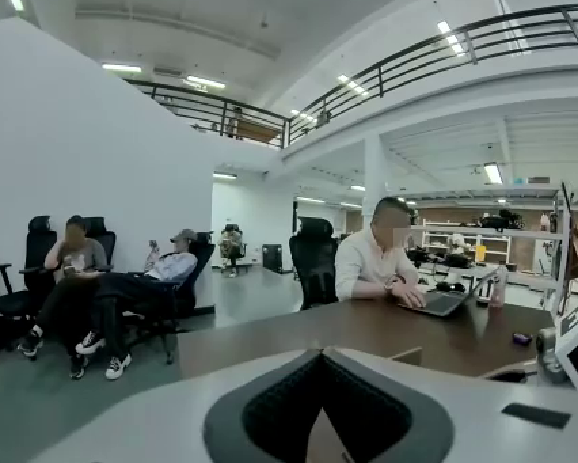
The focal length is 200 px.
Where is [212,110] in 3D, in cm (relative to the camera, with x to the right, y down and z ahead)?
(-168.7, -259.5, 408.2)

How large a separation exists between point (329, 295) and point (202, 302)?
1608 mm

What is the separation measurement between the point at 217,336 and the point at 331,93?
4214 millimetres

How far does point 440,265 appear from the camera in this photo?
180.1 centimetres

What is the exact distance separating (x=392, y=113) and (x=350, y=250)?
2219 millimetres

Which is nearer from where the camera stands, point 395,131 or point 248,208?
point 395,131

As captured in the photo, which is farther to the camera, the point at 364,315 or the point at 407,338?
the point at 364,315

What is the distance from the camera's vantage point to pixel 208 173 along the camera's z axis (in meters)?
2.379

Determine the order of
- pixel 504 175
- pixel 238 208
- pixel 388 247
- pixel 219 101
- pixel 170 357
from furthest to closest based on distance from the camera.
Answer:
pixel 238 208
pixel 219 101
pixel 504 175
pixel 170 357
pixel 388 247

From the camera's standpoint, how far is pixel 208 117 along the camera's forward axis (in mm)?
4065

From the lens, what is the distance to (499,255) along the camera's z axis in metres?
4.244

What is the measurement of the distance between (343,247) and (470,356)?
736mm

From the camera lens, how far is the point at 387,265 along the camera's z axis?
104.3 centimetres

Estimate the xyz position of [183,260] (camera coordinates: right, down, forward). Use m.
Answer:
(-0.963, 0.246, 1.794)

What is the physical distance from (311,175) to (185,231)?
3690 millimetres

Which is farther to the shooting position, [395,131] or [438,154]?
[438,154]

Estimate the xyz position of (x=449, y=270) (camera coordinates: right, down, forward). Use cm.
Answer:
(162.4, 38.0, 167.4)

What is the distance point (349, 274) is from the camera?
0.912 meters

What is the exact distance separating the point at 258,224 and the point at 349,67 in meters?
4.885

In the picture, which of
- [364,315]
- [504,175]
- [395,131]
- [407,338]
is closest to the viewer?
[407,338]

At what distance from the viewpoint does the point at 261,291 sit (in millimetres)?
3487

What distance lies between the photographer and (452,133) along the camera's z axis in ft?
7.485

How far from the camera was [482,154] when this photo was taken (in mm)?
2486
